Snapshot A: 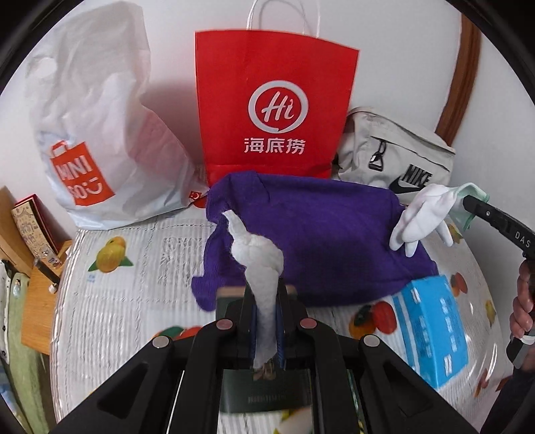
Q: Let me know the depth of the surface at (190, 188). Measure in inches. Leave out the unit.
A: 13.0
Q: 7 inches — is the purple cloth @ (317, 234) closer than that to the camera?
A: no
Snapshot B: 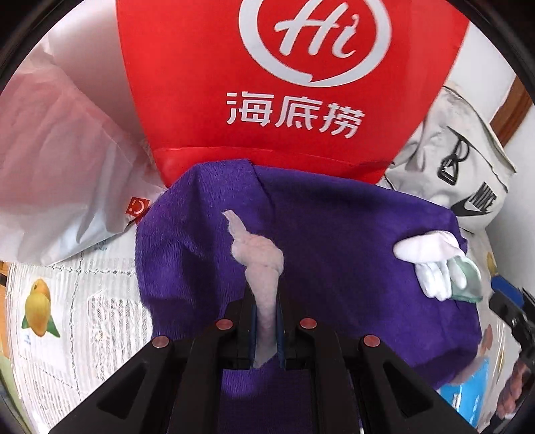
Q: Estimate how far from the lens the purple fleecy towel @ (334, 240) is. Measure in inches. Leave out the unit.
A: 7.1
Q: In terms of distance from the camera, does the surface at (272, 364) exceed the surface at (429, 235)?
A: no
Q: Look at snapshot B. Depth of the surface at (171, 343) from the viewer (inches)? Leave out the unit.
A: 2.6
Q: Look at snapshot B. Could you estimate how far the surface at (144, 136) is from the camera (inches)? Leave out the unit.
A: 5.6
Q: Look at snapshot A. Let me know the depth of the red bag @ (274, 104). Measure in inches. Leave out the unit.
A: 9.7
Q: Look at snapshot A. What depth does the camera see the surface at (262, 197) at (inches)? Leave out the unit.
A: 13.4
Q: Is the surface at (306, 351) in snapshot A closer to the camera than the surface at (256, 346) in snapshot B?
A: yes
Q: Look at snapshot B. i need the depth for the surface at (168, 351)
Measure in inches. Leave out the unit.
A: 2.4
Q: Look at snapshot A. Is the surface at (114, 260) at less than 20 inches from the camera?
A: yes
